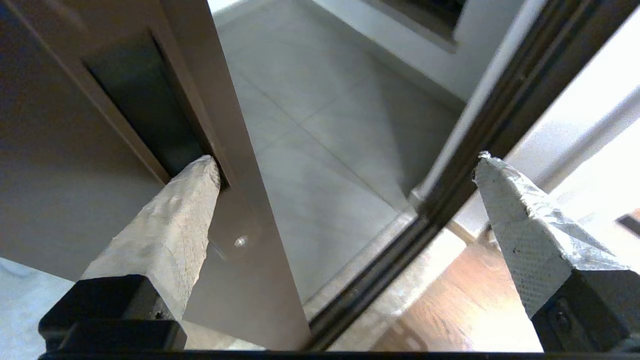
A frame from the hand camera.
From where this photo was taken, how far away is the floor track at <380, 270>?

Approximately 119.9 centimeters

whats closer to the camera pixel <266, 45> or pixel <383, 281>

Pixel <383, 281>

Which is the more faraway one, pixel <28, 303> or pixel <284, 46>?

Pixel <284, 46>

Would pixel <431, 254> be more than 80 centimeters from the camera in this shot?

Yes

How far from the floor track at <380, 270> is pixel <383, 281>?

Approximately 4.7 centimeters

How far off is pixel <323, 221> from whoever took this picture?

Approximately 131.7 centimeters

